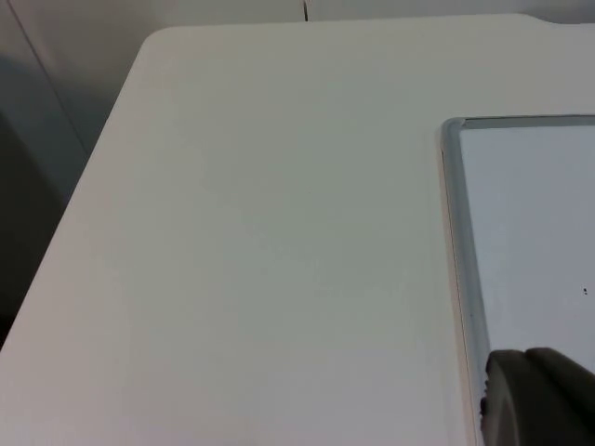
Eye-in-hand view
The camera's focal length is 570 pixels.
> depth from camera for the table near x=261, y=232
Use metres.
The table near x=261, y=232 sits about 0.516 metres away.
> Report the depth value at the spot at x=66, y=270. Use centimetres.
It's 50.5 centimetres away.
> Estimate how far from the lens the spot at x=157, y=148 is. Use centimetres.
It's 61.3 centimetres away.
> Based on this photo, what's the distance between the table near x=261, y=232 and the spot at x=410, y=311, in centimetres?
That's roughly 15.3 centimetres.
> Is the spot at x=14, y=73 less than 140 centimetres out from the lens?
yep
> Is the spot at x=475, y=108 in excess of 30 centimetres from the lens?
yep
